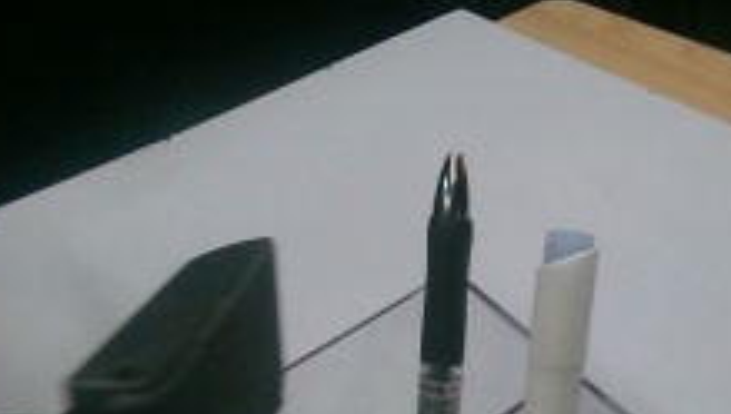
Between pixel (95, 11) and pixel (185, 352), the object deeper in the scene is pixel (95, 11).
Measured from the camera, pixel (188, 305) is 8.2 centimetres away.
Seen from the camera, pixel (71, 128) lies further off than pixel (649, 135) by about 27.5 centimetres.
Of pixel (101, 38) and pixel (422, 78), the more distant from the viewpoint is pixel (101, 38).
